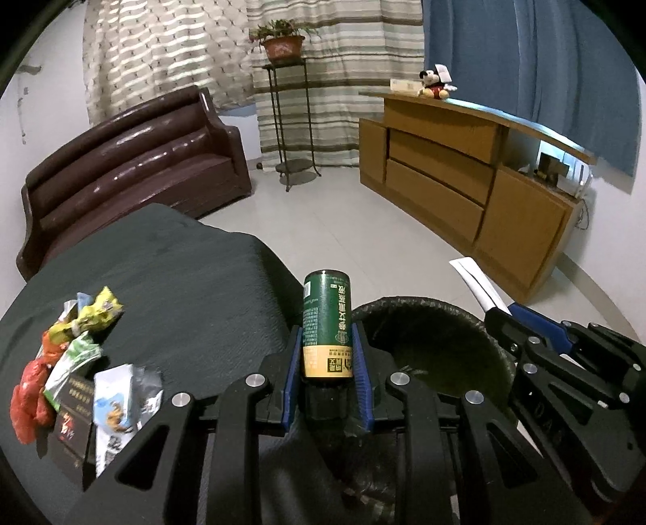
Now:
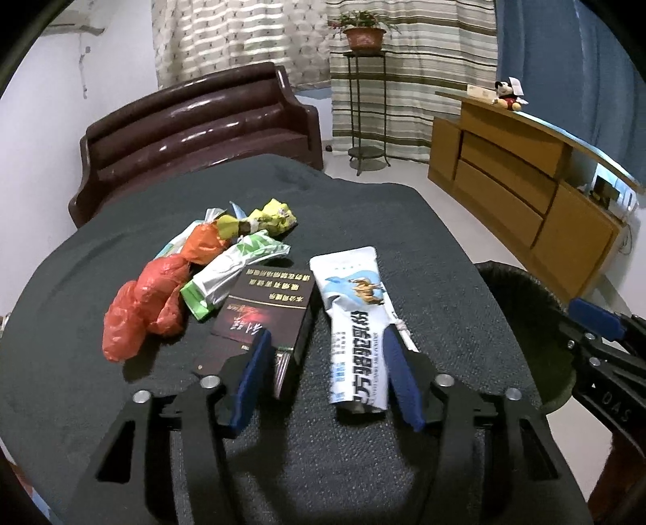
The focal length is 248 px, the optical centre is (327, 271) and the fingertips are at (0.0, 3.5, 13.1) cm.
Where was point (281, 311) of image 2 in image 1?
[80, 422]
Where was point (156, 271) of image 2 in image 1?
[28, 376]
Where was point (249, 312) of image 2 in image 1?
[68, 419]
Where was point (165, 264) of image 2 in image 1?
[33, 369]
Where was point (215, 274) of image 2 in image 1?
[55, 380]
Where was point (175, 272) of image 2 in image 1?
[38, 377]
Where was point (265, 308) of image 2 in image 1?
[75, 417]
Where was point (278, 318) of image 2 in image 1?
[79, 428]
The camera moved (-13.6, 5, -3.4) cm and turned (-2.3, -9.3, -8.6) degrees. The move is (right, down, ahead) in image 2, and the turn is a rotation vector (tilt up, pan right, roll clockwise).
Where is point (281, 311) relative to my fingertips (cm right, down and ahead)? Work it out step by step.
Same point in image 1: (80, 422)
Lens distortion: too large to triangulate
Estimated depth ≈ 13.6 cm
Right of the camera = (x - centre x) · depth / focal length = (281 - 327) · 13.6 / 248 = -2.5 cm
Down from the camera = (y - centre y) · depth / focal length = (311 - 271) · 13.6 / 248 = 2.2 cm
Offset = (right, down, depth) - fingertips = (-2.5, 2.2, 13.6) - (0.0, 3.5, 13.1) = (-2.5, -1.3, 0.5) cm
Is that point where the fingertips would close? maybe
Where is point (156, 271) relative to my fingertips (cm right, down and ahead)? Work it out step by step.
Same point in image 1: (28, 376)
Lens distortion: too large to triangulate
Estimated depth ≈ 14.7 cm
Right of the camera ≈ -12.3 cm
Down from the camera ≈ 0.0 cm
Offset = (right, down, depth) - fingertips = (-12.3, 0.0, 14.7) - (0.0, 3.5, 13.1) = (-12.3, -3.5, 1.6) cm
Is that point where the fingertips would close? no
